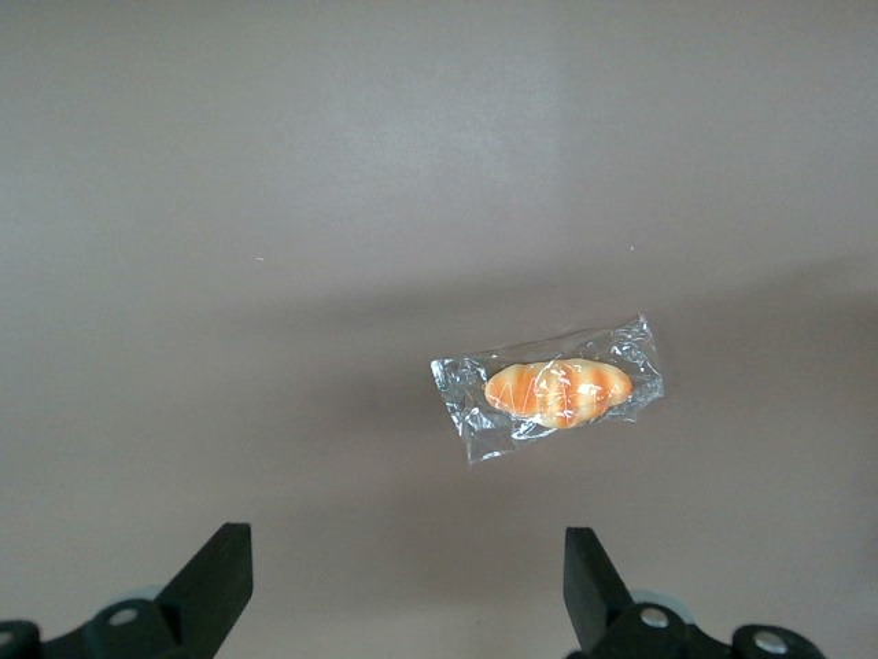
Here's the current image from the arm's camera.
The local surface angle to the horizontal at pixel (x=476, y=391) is 17°.
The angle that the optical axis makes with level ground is 78°.
